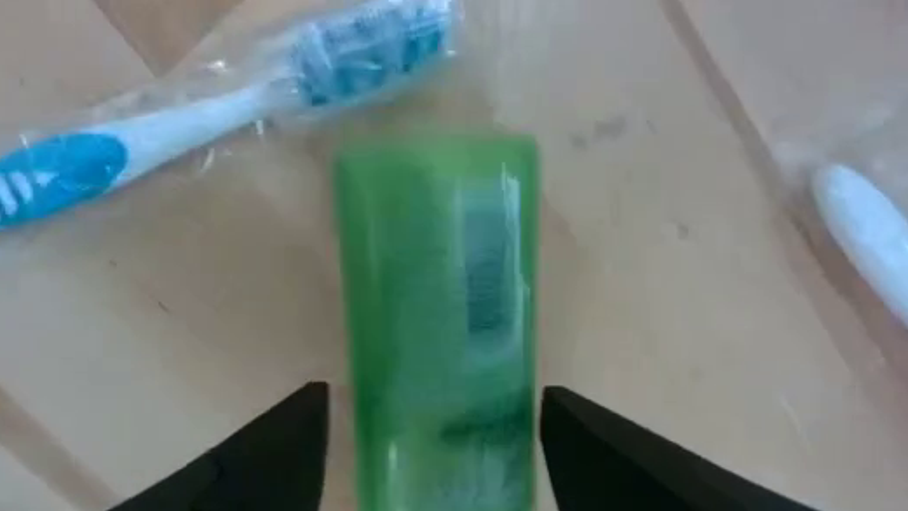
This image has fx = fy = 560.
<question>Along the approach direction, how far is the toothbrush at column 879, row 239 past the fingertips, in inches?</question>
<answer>0.9</answer>
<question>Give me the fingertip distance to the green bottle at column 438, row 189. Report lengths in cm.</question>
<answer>4.2</answer>
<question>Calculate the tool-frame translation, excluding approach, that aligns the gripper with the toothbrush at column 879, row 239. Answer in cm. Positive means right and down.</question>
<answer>(+9.6, -2.8)</answer>
